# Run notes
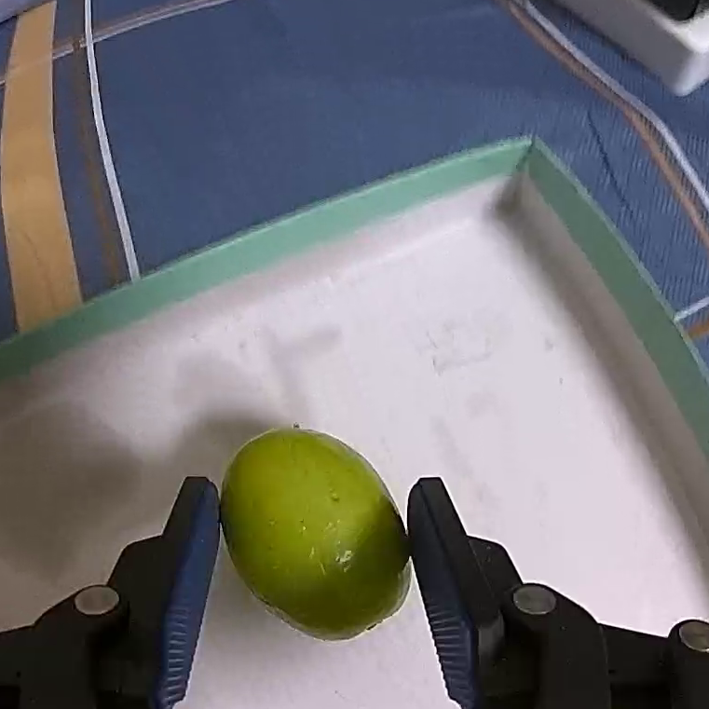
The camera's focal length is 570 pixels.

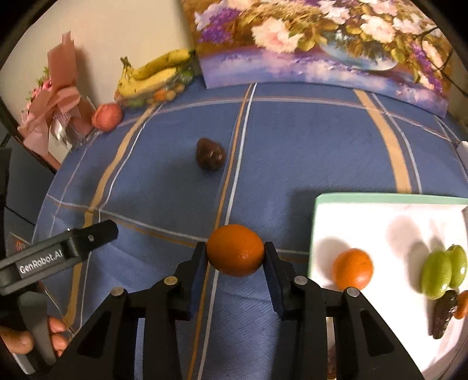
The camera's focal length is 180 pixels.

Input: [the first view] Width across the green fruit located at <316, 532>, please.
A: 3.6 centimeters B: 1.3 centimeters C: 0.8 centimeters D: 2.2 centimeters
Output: A
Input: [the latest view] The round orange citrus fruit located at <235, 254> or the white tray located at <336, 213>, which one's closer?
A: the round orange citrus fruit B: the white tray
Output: A
